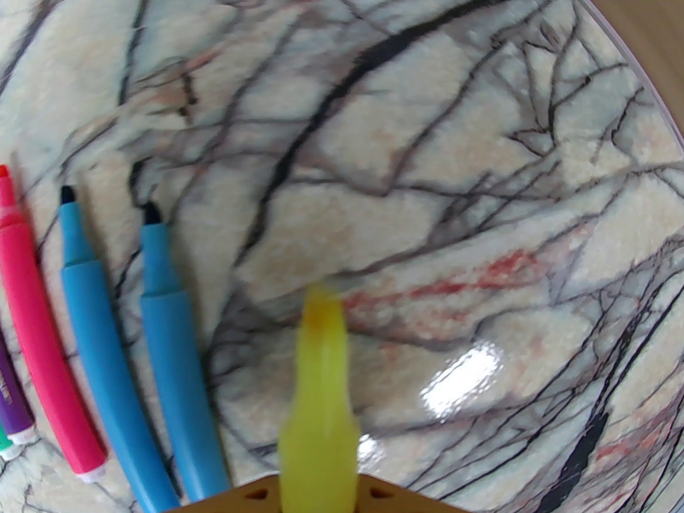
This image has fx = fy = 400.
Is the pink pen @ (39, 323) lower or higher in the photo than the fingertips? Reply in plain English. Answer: In the photo, the pink pen @ (39, 323) appears higher than the fingertips.
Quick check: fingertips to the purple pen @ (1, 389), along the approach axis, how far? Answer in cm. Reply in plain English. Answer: For the fingertips to be even with the purple pen @ (1, 389), the arm must advance 1.9 centimetres.
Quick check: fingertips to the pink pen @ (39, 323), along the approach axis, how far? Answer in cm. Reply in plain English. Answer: For the fingertips to be even with the pink pen @ (39, 323), the arm must advance 3.0 centimetres.
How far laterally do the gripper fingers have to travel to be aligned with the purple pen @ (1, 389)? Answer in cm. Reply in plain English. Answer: Measured sideways from the fingers, the position of the purple pen @ (1, 389) is 13.1 centimetres left.
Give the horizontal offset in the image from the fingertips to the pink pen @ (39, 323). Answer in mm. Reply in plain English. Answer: The left/right displacement of the pink pen @ (39, 323) relative to the tool tip is 99 millimetres left.
